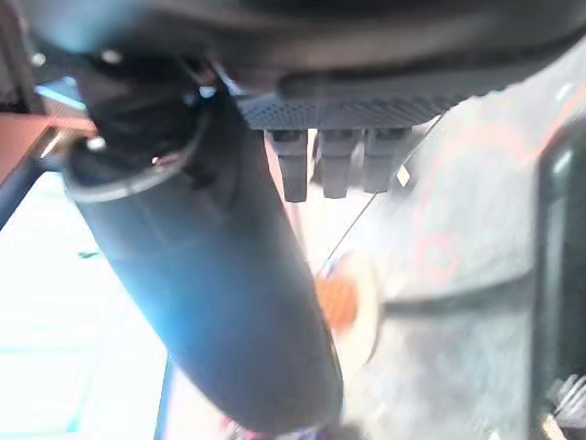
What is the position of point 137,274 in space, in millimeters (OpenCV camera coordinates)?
(-31, 11, 68)

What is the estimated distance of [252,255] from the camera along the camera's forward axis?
0.233 feet

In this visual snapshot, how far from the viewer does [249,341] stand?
0.271 ft

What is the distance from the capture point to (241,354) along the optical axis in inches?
3.34

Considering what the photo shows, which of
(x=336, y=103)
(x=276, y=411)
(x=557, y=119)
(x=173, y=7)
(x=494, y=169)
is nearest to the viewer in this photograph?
(x=173, y=7)

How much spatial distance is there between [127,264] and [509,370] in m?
0.33

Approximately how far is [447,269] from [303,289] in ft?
1.09

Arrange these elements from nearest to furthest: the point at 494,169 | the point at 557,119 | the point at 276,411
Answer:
the point at 276,411 → the point at 557,119 → the point at 494,169

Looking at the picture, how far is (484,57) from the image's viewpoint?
1.96 inches

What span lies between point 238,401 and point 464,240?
1.055 ft

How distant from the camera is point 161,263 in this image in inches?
2.58

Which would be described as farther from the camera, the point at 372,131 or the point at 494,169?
the point at 494,169

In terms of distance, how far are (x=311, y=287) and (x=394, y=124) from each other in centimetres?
4.9

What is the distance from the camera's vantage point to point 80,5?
4.4 centimetres

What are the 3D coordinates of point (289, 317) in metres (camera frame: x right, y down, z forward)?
(-0.001, 0.025, 0.084)

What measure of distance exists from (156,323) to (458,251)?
35.0 centimetres

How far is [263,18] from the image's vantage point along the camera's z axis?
1.78 inches

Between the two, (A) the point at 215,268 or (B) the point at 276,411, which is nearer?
(A) the point at 215,268

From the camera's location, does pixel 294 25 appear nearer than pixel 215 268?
Yes

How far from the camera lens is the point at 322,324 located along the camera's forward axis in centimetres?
10.0

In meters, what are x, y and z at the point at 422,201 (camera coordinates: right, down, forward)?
(0.170, -0.024, 0.421)

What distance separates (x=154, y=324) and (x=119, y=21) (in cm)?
6.1

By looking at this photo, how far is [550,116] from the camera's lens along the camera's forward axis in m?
0.25
